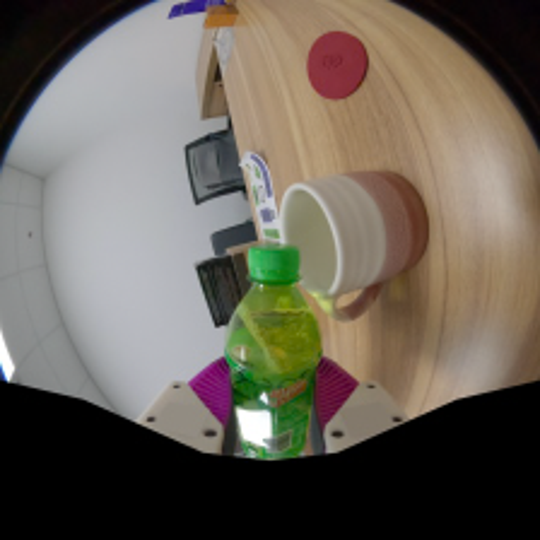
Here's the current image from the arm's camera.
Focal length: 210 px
Query: How far does the round pink mug at (350, 232) lie from the point of view of this shot? I need it in cm. Tell me briefly.
Result: Estimated at 9.6 centimeters.
Query: What depth does the camera see the spot at pixel (172, 191) at? I need it in cm. Tell me briefly.
Result: Estimated at 140.2 centimeters.
Query: what depth is the spot at pixel (174, 102) at
I need it in cm. Answer in a sentence.
Result: I'd estimate 121.7 centimeters.
Query: How far away does the spot at pixel (160, 302) sit from the point where this was shot? I need it in cm. Answer in a sentence.
Result: It's 150.7 centimeters away.
Query: How far does the spot at pixel (225, 261) lie from the point of view of this shot? I need it in cm. Tell me briefly.
Result: 38.7 centimeters, roughly.
Query: If you measured straight from the round pink mug at (350, 232) to the spot at pixel (239, 263) with a ruler, what would you get? I need it in cm. Tell me briefly.
Result: Best guess: 30.9 centimeters.
Query: Guess how far the spot at pixel (210, 350) is from the lens. I need it in cm. Answer in a sentence.
Result: The camera is 170.0 centimeters from the spot at pixel (210, 350).
